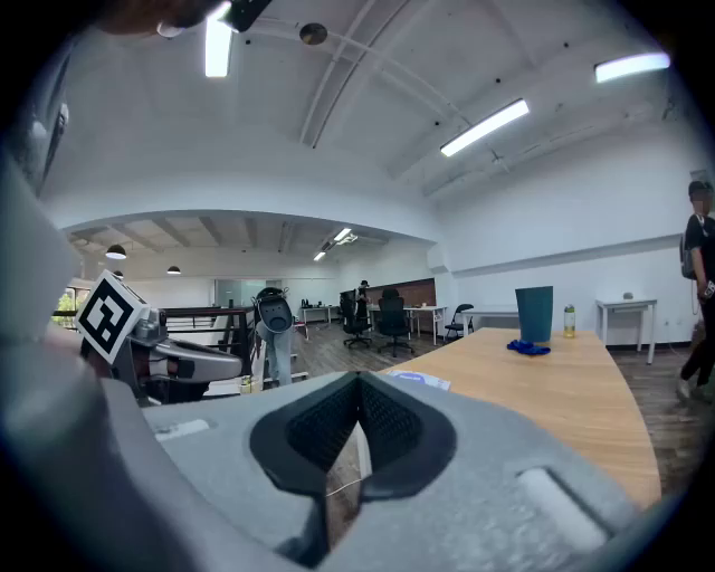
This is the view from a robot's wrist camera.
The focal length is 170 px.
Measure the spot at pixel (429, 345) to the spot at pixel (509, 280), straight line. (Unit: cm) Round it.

191 centimeters.

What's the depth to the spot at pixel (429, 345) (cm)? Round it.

310 centimeters.

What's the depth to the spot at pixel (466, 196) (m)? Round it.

2.84 meters.

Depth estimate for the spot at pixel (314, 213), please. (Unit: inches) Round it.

81 inches.

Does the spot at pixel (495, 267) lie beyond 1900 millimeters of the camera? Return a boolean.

True

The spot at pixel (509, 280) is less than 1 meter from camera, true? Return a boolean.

False

